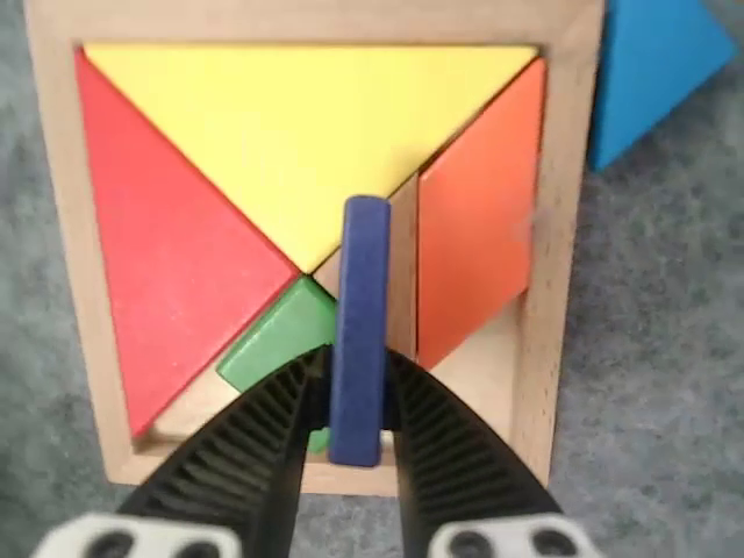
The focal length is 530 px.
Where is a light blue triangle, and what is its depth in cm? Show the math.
Position in the image: (658, 57)
Edges: (603, 37), (669, 112)
Apparent span = √((669 − 603)² + (112 − 37)²) = 100 px
Actual span ≈ 2.1 cm
Distance = focal length × actual span ÷ apparent span = 530 × 2.1 ÷ 100 = 11.1 cm
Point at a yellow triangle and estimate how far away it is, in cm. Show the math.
Position in the image: (314, 128)
Edges: (309, 271), (310, 45)
Apparent span = √((310 − 309)² + (271 − 45)²) = 226 px
Actual span ≈ 5.1 cm
Distance = focal length × actual span ÷ apparent span = 530 × 5.1 ÷ 226 = 12.0 cm
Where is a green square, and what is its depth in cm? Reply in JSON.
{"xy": [273, 337], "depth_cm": 13.6}
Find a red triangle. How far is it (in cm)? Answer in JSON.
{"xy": [174, 279], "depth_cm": 13.6}
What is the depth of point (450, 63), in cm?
11.3
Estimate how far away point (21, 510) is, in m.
0.175
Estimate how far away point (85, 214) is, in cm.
13.4
